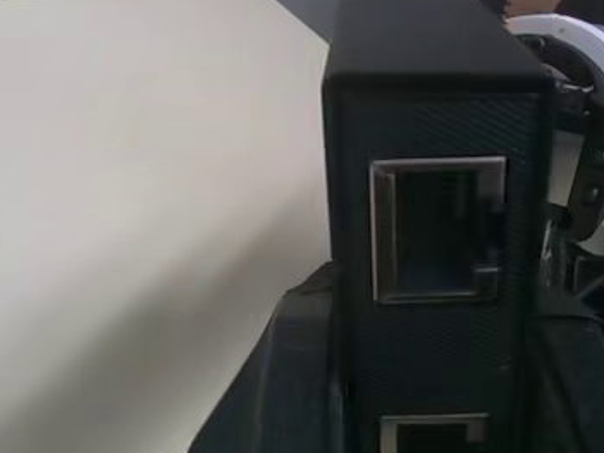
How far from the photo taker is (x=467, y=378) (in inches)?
3.01

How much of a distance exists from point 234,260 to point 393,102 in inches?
10.47

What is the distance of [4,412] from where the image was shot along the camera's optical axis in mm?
210

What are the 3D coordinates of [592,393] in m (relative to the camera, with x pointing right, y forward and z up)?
(0.029, 0.066, -0.017)

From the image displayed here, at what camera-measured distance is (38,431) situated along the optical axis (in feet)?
0.694

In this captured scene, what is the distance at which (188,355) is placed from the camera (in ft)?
0.882

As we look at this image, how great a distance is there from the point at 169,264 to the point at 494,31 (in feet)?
0.774

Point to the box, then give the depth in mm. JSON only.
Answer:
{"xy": [439, 161], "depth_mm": 71}

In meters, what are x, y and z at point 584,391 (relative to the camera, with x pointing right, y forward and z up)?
(0.029, 0.066, -0.017)

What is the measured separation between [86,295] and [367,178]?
0.211m

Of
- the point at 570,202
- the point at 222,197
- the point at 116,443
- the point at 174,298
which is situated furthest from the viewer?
the point at 222,197

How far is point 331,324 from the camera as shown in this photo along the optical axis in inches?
3.13

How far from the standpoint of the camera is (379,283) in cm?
7.5

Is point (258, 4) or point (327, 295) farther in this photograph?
point (258, 4)

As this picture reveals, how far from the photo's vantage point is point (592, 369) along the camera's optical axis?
6.9 centimetres

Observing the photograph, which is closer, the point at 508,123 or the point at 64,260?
the point at 508,123

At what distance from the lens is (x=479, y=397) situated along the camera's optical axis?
0.077 metres

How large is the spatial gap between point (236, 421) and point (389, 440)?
22 millimetres
